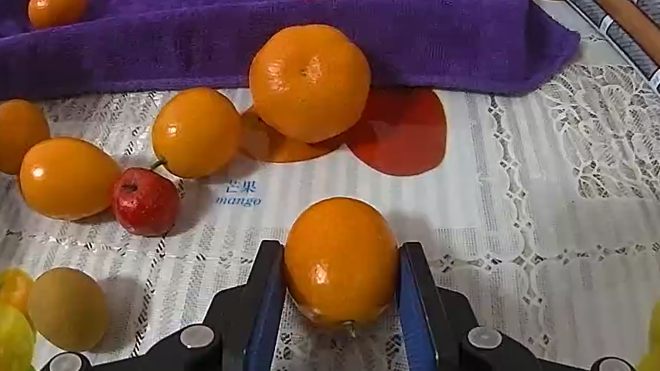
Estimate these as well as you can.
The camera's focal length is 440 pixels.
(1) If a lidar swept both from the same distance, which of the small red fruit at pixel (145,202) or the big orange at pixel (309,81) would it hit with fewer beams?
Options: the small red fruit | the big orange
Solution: the small red fruit
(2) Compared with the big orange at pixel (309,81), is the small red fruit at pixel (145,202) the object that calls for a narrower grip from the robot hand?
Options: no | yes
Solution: yes
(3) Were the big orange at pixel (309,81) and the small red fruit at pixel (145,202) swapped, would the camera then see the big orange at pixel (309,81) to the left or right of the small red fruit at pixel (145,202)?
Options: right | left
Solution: left
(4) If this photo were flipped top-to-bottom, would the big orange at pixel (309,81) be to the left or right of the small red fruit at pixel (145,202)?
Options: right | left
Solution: right
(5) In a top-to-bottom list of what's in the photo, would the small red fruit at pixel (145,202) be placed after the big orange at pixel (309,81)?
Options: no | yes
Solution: yes
